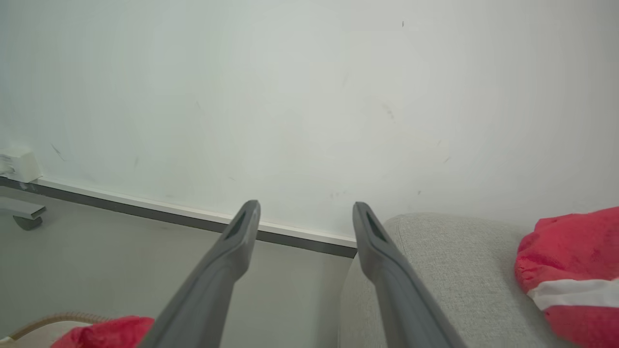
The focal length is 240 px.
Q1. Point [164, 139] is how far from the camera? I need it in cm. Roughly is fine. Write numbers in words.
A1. sixty-one centimetres

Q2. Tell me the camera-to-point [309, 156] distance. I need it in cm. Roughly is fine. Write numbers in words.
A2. fifty-eight centimetres

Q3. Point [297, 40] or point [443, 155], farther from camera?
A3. point [443, 155]

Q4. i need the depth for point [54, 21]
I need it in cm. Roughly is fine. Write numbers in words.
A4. forty-nine centimetres

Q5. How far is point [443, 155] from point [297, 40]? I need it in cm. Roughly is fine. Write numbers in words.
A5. forty centimetres

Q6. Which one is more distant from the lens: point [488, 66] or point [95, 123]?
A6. point [95, 123]

